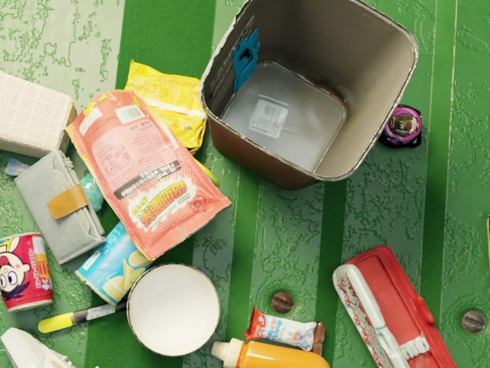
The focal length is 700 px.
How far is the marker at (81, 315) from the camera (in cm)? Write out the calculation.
Edge pixels: (37, 328), (126, 303)
Real span across the line of sight ≈ 12.2 cm
Span in the image = √((126 − 37)² + (328 − 303)²) = 92 px
Depth = focal length × real span / span in the image = 700 × 12.2 / 92 = 92.8 cm
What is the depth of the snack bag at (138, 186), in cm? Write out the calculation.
Edge pixels: (89, 103), (193, 234)
Real span across the line of sight ≈ 20.6 cm
Span in the image = √((193 − 89)² + (234 − 103)²) = 167 px
Depth = focal length × real span / span in the image = 700 × 20.6 / 167 = 86.3 cm
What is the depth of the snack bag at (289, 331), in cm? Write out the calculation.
Edge pixels: (249, 323), (324, 338)
Real span across the line of sight ≈ 9.9 cm
Span in the image = √((324 − 249)² + (338 − 323)²) = 76 px
Depth = focal length × real span / span in the image = 700 × 9.9 / 76 = 91.2 cm
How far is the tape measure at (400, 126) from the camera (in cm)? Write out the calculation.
Edge pixels: (401, 104), (401, 148)
Real span across the line of sight ≈ 5.8 cm
Span in the image = 148 − 104 = 44 px
Depth = focal length × real span / span in the image = 700 × 5.8 / 44 = 92.3 cm
